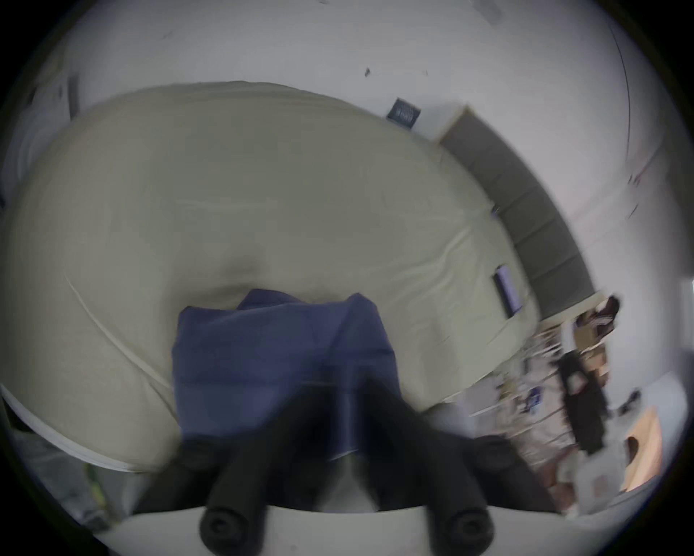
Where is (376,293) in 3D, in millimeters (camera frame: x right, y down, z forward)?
(50, 25, 348)

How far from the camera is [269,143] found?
0.393 m

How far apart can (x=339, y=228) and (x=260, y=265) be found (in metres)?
0.173

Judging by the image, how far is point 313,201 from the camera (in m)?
0.371

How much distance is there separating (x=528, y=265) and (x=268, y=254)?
94.4 centimetres

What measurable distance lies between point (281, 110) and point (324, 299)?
0.666 meters

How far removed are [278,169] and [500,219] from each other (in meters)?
0.934

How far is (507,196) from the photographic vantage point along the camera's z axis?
71.4cm

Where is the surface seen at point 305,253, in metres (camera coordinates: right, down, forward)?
(-0.063, -0.038, 0.306)

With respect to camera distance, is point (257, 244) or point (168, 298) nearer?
point (168, 298)

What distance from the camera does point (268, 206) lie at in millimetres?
308

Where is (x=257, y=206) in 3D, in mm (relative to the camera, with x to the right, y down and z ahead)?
(-144, -116, 296)

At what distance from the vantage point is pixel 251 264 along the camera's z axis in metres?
0.250

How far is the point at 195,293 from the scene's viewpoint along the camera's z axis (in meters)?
0.194

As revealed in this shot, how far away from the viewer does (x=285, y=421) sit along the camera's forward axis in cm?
6.2

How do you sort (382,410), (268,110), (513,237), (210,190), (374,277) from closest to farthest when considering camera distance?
(382,410) → (210,190) → (374,277) → (268,110) → (513,237)

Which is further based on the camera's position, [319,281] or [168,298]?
[319,281]

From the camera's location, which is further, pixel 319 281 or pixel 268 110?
pixel 268 110

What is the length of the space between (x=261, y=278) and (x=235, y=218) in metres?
0.104

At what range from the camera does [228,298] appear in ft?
0.706

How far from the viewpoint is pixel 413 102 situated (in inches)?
32.43

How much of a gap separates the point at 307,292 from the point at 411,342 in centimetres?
20.0

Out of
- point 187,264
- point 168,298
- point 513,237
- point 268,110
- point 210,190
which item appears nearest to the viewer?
point 168,298
